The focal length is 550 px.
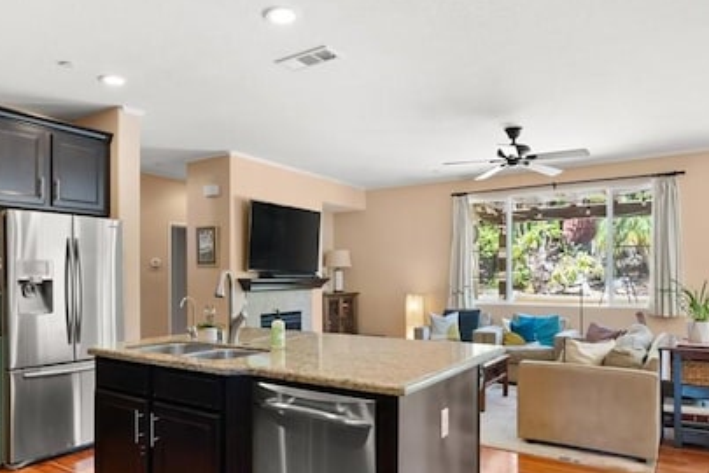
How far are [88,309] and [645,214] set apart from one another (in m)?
6.28

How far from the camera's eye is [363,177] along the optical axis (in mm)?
7790

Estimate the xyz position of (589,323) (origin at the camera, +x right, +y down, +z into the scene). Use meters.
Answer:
(2.85, 1.09, 7.02)

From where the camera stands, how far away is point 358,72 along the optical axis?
3.86 meters

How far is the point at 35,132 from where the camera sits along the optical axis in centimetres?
384

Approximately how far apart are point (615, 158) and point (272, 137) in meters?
4.08

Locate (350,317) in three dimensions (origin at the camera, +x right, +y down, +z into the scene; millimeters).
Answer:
(-82, 1291, 8569)

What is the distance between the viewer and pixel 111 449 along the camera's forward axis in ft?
8.71

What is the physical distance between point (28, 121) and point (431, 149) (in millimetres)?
3975

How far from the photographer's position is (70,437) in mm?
3649

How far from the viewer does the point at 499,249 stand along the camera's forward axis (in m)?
7.84

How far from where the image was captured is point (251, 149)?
19.6 ft

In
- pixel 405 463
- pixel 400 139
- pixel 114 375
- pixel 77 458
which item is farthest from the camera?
pixel 400 139

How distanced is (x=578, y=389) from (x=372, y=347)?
1.94 m

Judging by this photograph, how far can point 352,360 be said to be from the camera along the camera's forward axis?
2401 mm

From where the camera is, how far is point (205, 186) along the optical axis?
616cm

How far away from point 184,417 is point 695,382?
3731 mm

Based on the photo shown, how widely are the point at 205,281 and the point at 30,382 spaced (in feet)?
8.79

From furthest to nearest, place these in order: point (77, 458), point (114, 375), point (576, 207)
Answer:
point (576, 207) > point (77, 458) > point (114, 375)

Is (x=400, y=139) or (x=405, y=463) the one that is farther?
(x=400, y=139)

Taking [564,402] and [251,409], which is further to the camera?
[564,402]

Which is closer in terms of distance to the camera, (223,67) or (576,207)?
(223,67)

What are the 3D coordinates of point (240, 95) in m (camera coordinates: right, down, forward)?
(-0.89, -1.07, 4.21)
